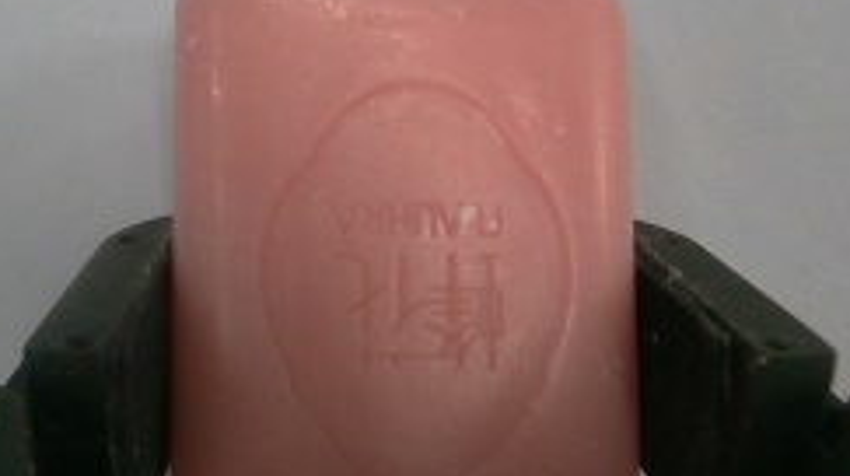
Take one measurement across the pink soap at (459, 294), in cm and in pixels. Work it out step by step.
Actual span: about 4.9 cm
Endpoints: (176, 294), (631, 294)
Span in pixels = 631 - 176 = 455 px
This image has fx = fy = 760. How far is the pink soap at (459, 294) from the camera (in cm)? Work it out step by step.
Distance = focal length * actual span / span in pixels = 760 * 4.9 / 455 = 8.2 cm
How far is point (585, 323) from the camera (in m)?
0.08
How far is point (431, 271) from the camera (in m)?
0.08
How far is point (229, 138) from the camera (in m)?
0.08
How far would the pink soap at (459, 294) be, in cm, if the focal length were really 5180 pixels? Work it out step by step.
Distance = focal length * actual span / span in pixels = 5180 * 4.9 / 455 = 55.8 cm
